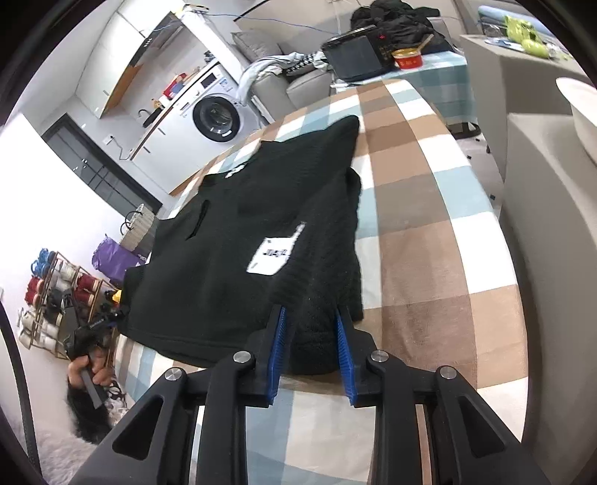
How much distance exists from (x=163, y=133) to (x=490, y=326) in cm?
311.5

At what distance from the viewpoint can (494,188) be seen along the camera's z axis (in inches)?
22.86

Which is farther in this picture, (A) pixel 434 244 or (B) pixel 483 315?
(A) pixel 434 244

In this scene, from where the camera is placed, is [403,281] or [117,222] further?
[117,222]

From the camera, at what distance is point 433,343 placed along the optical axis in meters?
0.13

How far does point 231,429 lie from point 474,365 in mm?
140

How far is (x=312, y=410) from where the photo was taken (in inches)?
5.54

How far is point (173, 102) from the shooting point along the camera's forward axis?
1.67 metres

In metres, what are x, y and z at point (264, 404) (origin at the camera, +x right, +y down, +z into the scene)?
(-0.015, 0.051, 0.066)

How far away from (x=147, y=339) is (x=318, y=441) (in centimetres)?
31.6

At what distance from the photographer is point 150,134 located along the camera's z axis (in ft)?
6.75

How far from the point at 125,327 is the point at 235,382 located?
475mm

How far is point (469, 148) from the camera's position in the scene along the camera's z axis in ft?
2.36

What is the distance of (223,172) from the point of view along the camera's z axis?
492mm

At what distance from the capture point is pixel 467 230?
15.2 centimetres

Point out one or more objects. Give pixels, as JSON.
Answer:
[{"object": "red bowl", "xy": [409, 60]}, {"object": "grey block", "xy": [541, 224]}, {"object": "white label", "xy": [274, 256]}]

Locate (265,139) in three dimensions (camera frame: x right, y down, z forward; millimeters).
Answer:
(-106, -288, 501)

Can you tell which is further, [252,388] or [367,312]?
[367,312]
